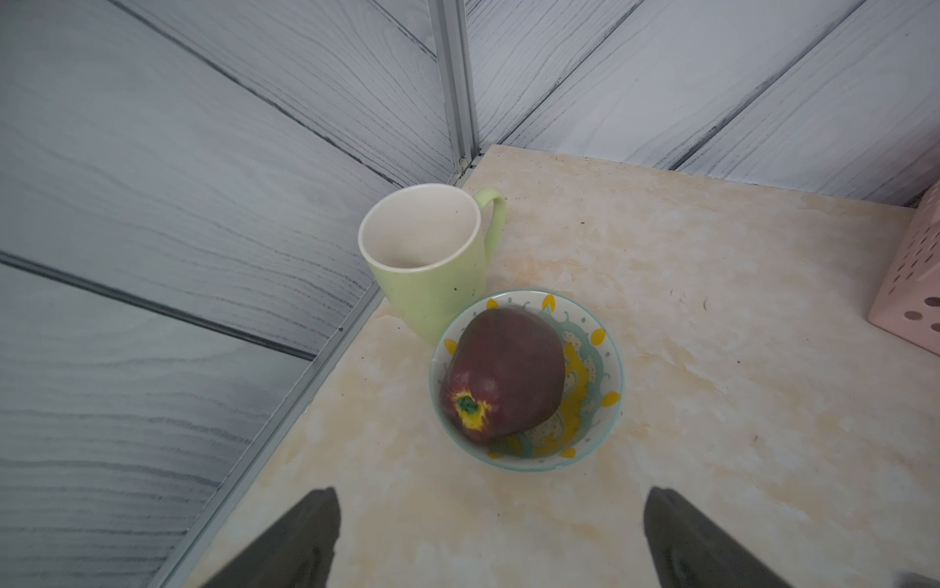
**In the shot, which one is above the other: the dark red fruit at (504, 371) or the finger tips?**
The dark red fruit at (504, 371).

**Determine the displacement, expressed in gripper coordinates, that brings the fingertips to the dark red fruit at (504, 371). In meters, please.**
Right by 0.015 m; down by 0.021 m; forward by 0.077 m.

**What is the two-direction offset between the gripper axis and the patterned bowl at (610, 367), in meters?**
Right by 0.081 m; down by 0.034 m.

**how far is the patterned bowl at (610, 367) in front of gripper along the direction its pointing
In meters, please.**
0.098 m.

